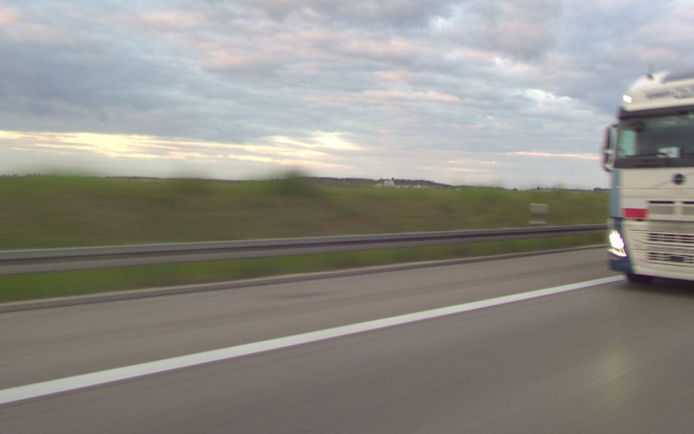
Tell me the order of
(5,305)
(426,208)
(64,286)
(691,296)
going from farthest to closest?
(426,208)
(691,296)
(64,286)
(5,305)

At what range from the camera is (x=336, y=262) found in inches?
446

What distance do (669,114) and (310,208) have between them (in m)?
7.93

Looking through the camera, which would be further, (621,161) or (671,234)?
(621,161)

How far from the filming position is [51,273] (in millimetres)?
8396

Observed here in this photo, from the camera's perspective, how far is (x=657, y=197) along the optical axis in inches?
370

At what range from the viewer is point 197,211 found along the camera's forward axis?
1198 cm

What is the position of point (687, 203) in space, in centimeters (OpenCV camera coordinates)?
(549, -22, 904)

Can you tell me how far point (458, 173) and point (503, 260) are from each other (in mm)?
7054

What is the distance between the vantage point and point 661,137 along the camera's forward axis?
10580 millimetres

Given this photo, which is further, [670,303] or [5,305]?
[670,303]

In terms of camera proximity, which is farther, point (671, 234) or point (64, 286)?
point (671, 234)

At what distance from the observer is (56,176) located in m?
10.7

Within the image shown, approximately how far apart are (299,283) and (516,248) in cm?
803

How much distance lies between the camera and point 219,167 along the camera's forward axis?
1302 centimetres

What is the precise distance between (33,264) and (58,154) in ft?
13.0

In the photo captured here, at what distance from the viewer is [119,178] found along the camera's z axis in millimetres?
11616

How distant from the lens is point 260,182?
1345 cm

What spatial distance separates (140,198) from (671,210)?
9864 millimetres

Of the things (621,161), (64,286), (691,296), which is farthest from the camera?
(621,161)

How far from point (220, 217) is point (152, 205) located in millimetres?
1507

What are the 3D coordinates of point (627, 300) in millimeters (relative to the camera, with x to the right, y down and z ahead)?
(4236, 1204, 8500)

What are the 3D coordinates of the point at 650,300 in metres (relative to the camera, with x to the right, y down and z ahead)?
(4.53, 1.20, 8.41)
